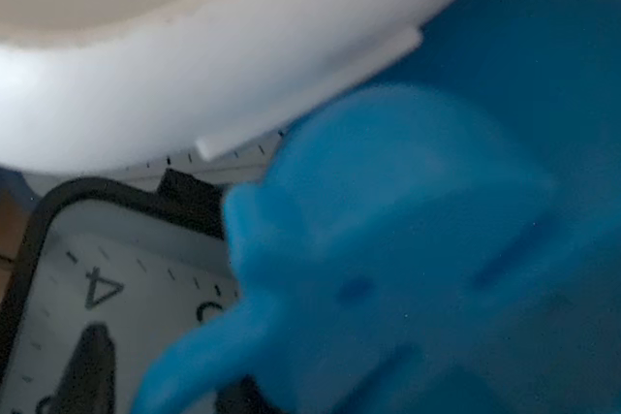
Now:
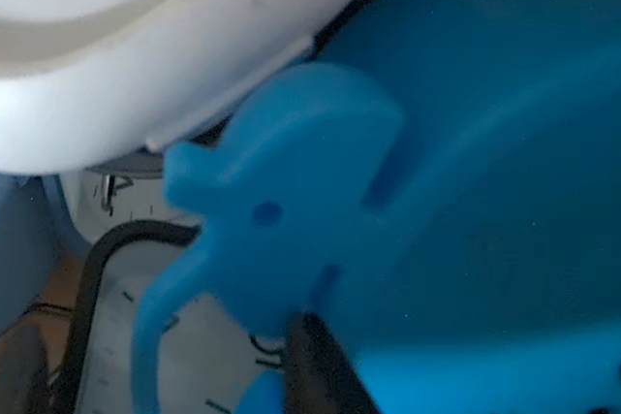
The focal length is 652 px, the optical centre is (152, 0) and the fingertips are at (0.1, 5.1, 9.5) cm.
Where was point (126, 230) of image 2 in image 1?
[81, 185]
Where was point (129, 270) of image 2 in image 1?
[78, 229]
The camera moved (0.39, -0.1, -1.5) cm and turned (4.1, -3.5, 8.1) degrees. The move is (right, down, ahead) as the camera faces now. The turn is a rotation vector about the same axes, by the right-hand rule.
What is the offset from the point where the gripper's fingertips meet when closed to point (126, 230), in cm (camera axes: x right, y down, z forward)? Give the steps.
Same point in image 1: (81, 185)
Lens distortion: small, but non-square pixels can throw off triangulation
Depth ≈ 16.7 cm
Right of the camera ≈ -0.7 cm
Down from the camera ≈ 5.5 cm
From the fingertips = (right, down, depth) - fingertips = (-0.7, 5.5, 16.7) - (0.1, 5.1, 9.5) = (-0.8, 0.4, 7.2) cm
Would the fingertips close on that exact spot? no
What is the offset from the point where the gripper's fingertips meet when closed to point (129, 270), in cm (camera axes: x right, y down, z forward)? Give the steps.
Same point in image 1: (78, 229)
Lens distortion: small, but non-square pixels can throw off triangulation
Depth ≈ 15.8 cm
Right of the camera ≈ -0.6 cm
Down from the camera ≈ 6.1 cm
From the fingertips = (right, down, depth) - fingertips = (-0.6, 6.1, 15.8) - (0.1, 5.1, 9.5) = (-0.7, 1.0, 6.3) cm
Would the fingertips close on that exact spot? no
